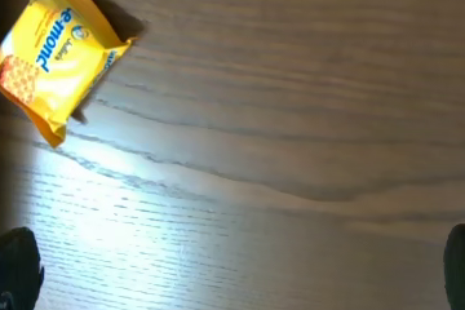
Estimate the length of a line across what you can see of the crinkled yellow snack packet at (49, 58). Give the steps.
True span ≈ 7.0 cm
Edges: (17, 104), (90, 0)
Span in the image = √((90 - 17)² + (104 - 0)²) = 127 px
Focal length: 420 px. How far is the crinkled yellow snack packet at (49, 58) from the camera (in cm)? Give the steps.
Depth = focal length × true span / span in the image = 420 × 7.0 / 127 = 23.1 cm
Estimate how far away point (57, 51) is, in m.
0.22
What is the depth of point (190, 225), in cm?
26.6
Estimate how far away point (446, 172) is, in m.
0.24
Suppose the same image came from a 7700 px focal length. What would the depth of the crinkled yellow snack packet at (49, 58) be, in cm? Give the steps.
Depth = focal length × true span / span in the image = 7700 × 7.0 / 127 = 424.4 cm
